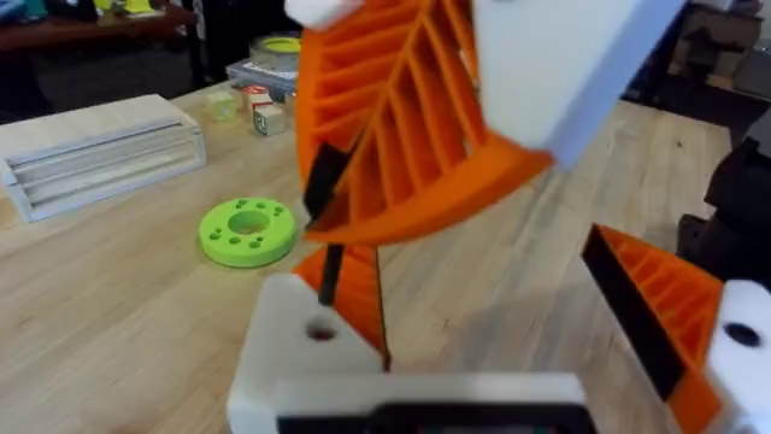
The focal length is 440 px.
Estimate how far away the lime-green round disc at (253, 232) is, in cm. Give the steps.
Real size ~ 8.5 cm
Opposite edges: (199, 232), (294, 232)
Size in the image = 294 - 199 = 95 px
Distance from the camera = focal length * real size / size in the image = 440 * 8.5 / 95 = 39.4 cm
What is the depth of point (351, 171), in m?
0.124
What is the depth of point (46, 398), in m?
0.285
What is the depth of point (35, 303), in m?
0.344
